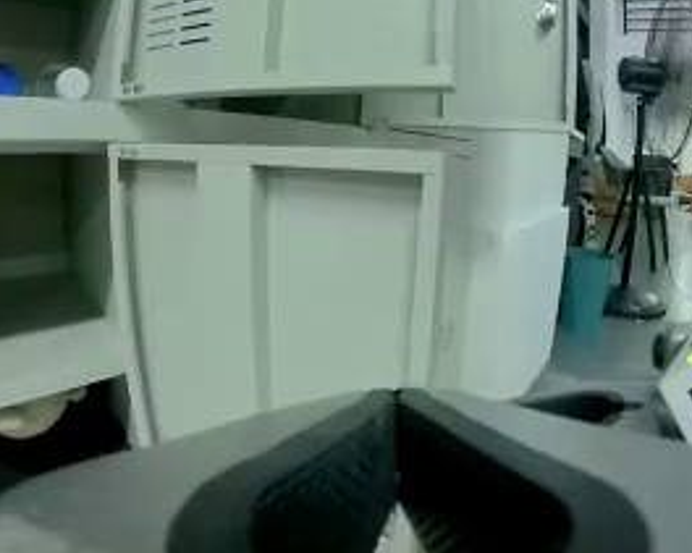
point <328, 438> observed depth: 88mm
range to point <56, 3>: 450mm
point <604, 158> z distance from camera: 2261mm
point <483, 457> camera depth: 78mm
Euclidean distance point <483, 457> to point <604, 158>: 2884mm
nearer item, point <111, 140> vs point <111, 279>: point <111, 140>
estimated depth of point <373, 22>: 190mm
